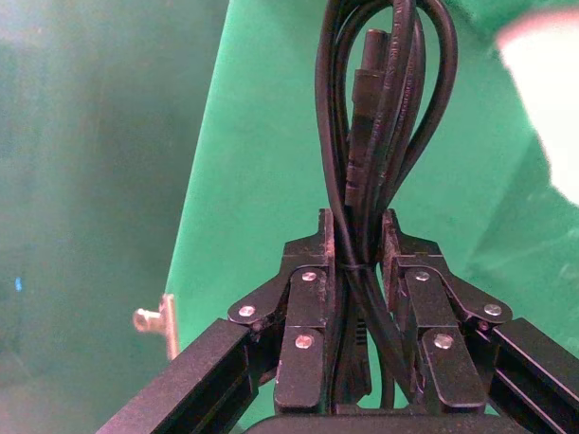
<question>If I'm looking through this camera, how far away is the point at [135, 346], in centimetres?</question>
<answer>The depth is 54.6 cm.</answer>
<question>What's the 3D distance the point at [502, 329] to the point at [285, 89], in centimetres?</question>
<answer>I'd say 27.0 cm.</answer>
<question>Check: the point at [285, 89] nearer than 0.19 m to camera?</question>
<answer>no</answer>
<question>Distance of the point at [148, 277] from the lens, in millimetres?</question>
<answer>Approximately 495 mm.</answer>
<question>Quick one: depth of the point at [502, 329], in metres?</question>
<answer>0.095 m, roughly.</answer>
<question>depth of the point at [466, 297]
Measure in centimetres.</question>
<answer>Approximately 10.9 cm.</answer>
